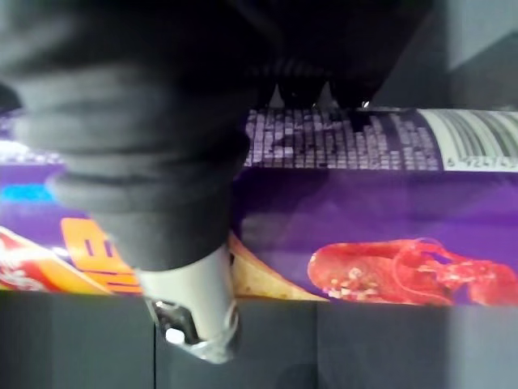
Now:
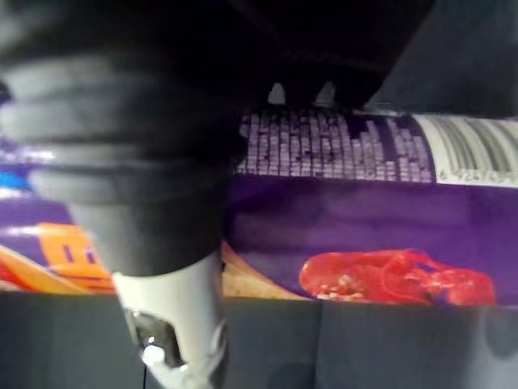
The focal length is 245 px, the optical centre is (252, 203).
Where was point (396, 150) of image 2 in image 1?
moved
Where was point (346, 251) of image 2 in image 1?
moved
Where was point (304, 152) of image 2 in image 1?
moved
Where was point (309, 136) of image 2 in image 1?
moved
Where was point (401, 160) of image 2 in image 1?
moved
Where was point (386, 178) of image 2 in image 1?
moved
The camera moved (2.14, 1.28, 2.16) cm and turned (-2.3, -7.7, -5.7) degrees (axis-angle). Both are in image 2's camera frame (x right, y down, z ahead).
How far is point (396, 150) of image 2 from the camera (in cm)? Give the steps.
Same point in image 1: it moved, so can't triangulate
Depth: about 7.4 cm
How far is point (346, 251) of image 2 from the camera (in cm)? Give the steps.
Same point in image 1: it moved, so can't triangulate
Depth: about 7.5 cm
